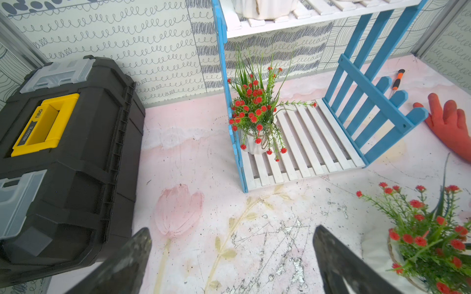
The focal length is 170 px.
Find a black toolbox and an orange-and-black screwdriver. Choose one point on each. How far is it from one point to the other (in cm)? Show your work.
Black toolbox: pixel (77, 217), depth ≈ 22.4 cm
Orange-and-black screwdriver: pixel (401, 71), depth ≈ 53.1 cm
Offset across the image ≈ 81.7 cm
Depth offset = 53.1 − 22.4 = 30.7 cm
Distance = √(offset across the image² + depth offset²) = √(81.7² + 30.7²) = 87.3 cm
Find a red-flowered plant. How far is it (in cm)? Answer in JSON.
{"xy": [257, 104], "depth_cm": 26.9}
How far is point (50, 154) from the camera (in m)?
0.24
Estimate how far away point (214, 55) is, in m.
0.49
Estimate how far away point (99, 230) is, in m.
0.25
